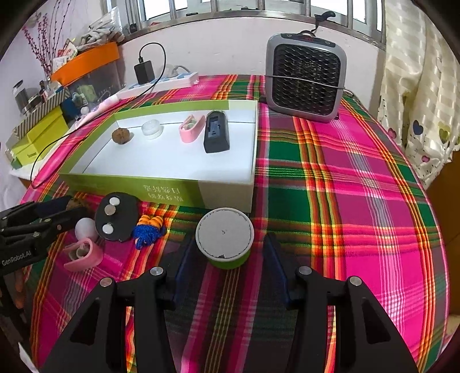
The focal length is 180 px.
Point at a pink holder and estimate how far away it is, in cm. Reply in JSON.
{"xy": [83, 254], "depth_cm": 11.0}
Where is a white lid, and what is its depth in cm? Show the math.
Location: (224, 238)
Edge pixels: (195, 229), (251, 245)
Apparent size = sqrt((251 - 195)**2 + (245 - 229)**2) = 58 px
True size ~ 3.4 cm
Depth = focal length * true size / apparent size = 180 * 3.4 / 58 = 10.6 cm
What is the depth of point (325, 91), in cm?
18.7
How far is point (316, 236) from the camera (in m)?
0.12
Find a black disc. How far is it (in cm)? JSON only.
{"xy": [118, 217], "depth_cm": 12.8}
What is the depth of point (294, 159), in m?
0.18
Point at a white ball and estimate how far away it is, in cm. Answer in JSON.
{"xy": [86, 227], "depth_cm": 11.9}
